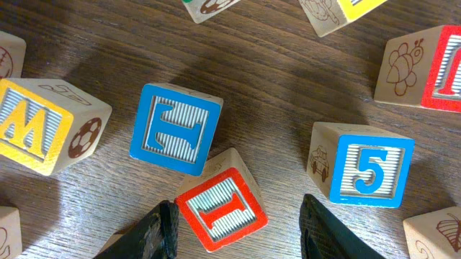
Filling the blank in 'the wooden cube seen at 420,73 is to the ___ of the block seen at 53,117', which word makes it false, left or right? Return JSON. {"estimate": "left"}
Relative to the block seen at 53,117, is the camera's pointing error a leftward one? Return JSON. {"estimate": "no"}
